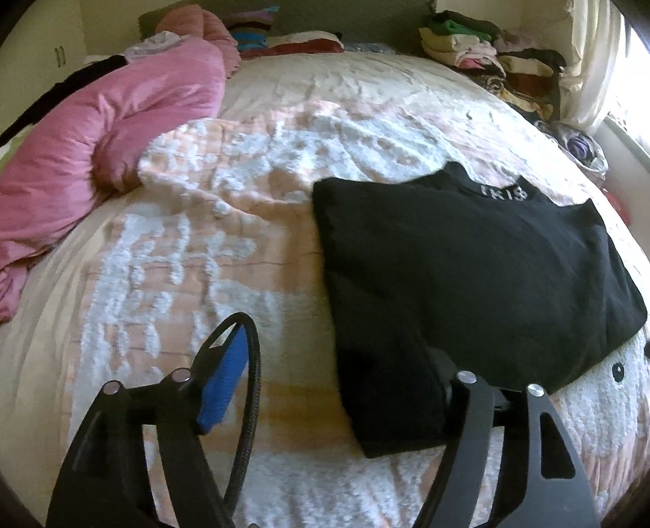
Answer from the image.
1. What's the range from the camera to the black garment at pixel (469, 267)? (in cm) Digits only.
16.9
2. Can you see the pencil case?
no
3. How far does pixel (288, 189) lie from the point of view of this shot? (in cm) Digits only.
25.1
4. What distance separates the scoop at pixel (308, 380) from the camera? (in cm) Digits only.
no scoop in view
5. Please determine how far apart pixel (439, 301) and pixel (341, 249) are. (in cm) Digits only.
7.8
